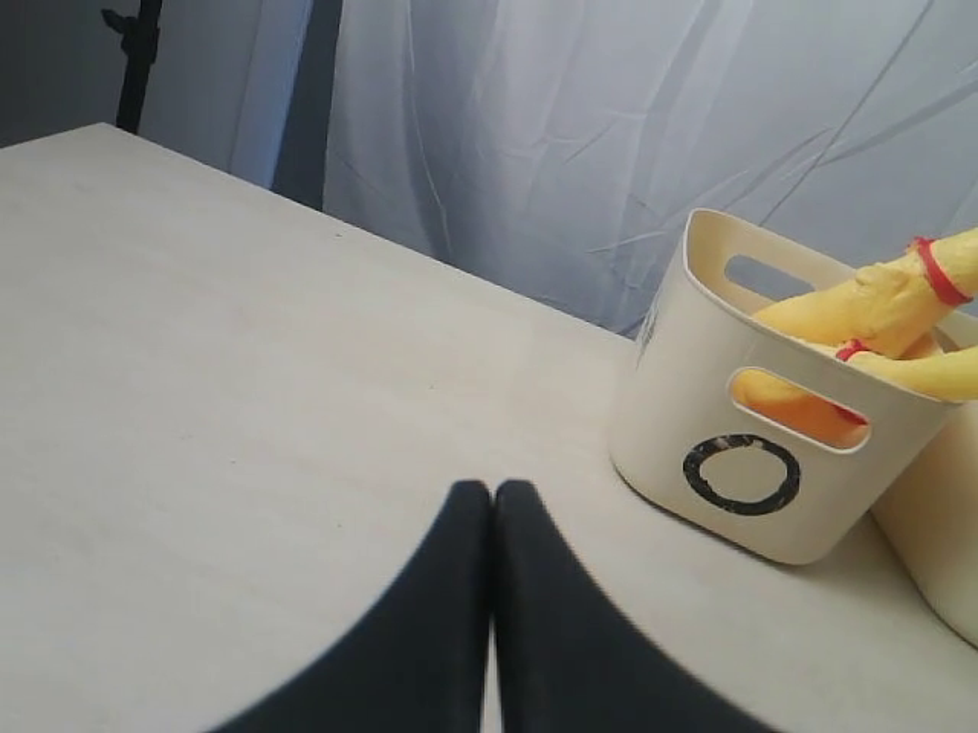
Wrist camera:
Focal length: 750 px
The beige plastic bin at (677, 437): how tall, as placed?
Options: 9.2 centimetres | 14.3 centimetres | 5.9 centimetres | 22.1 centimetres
14.3 centimetres
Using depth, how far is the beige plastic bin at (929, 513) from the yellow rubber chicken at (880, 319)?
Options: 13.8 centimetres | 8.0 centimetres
13.8 centimetres
